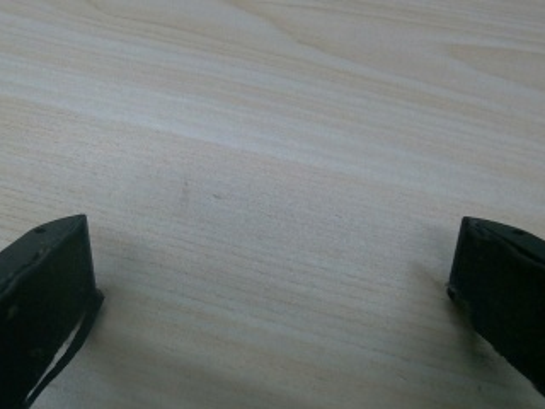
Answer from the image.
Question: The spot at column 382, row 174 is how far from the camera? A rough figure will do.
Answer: Seen from the camera, the spot at column 382, row 174 lies at a depth of 5 in.

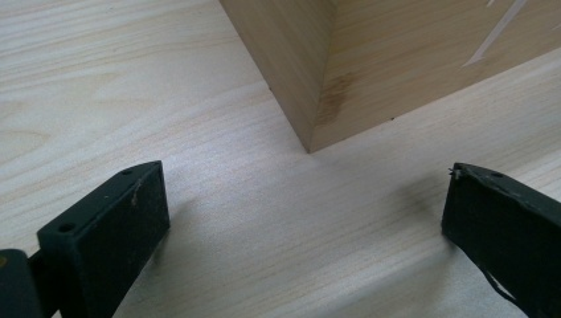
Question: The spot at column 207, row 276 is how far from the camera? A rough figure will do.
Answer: Seen from the camera, the spot at column 207, row 276 lies at a depth of 3 in.

